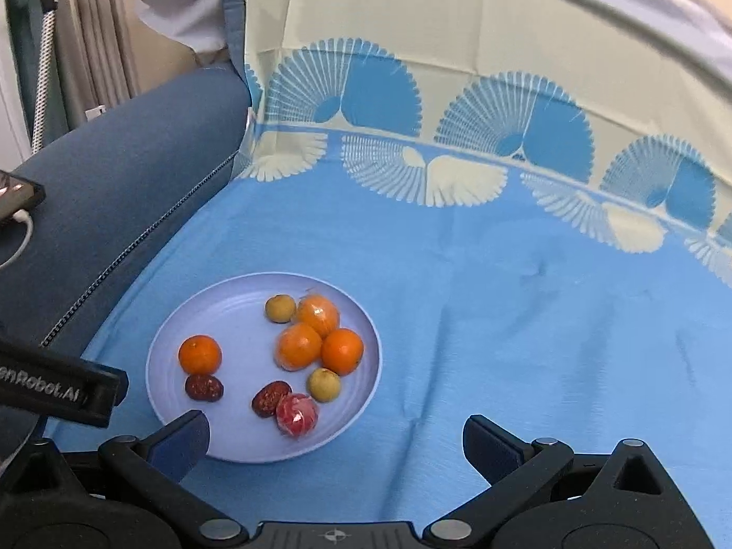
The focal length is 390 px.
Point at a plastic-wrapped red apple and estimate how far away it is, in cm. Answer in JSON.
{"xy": [297, 413], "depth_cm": 27.4}
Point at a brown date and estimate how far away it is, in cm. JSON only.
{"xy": [265, 402], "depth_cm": 29.0}
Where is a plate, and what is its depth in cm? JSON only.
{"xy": [228, 312], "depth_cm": 36.7}
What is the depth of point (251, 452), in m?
0.272
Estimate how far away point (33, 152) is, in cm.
54.0
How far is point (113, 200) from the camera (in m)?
0.355
